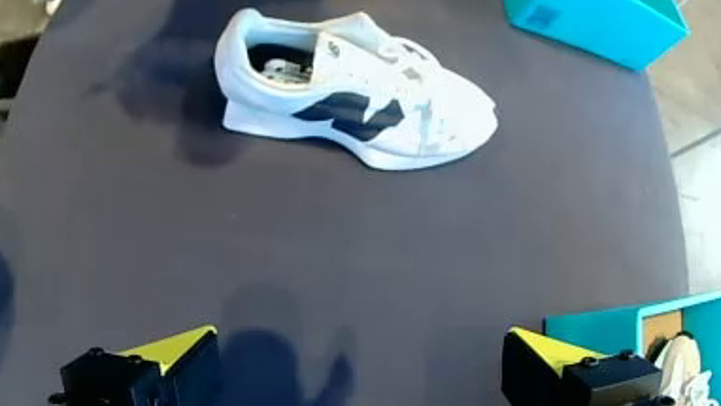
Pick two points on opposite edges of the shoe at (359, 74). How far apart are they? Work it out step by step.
Real size ≈ 11.8 cm
Edges: (341, 144), (373, 23)
Size in the image = √((373 - 341)² + (144 - 23)²) = 125 px
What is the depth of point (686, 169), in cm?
170.2
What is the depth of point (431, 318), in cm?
37.7
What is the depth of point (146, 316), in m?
0.316
